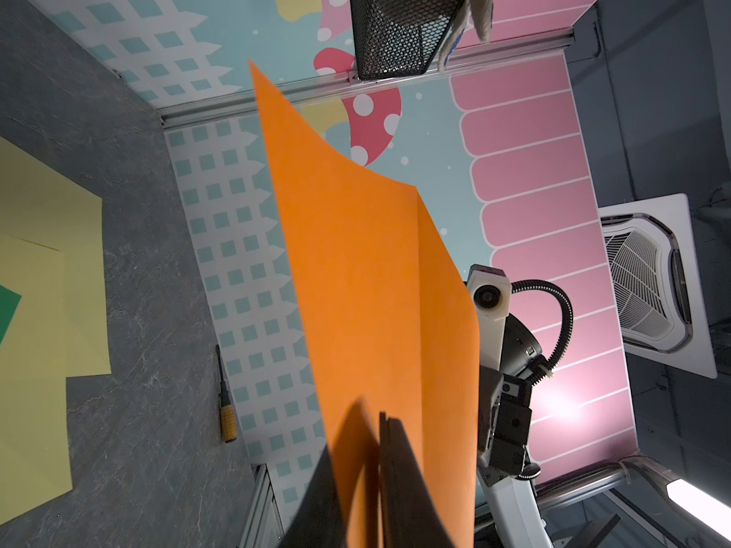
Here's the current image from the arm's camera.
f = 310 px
Question: distance camera pixel (134, 408)
Answer in inches.
Answer: approx. 13.3 in

Question: From the camera's point of view, how much farther is pixel (330, 29) than pixel (59, 257)? Answer in inches.
Answer: approx. 9.6 in

Question: How much distance separates the camera from pixel (356, 118)? Answer in inches.
Answer: approx. 27.2 in

Question: how far is pixel (356, 118) from pixel (226, 336) in real life
Answer in inches.
Answer: approx. 21.3 in

Question: What's the distance from my viewpoint to pixel (162, 105)? Answer in inches.
Answer: approx. 23.5 in

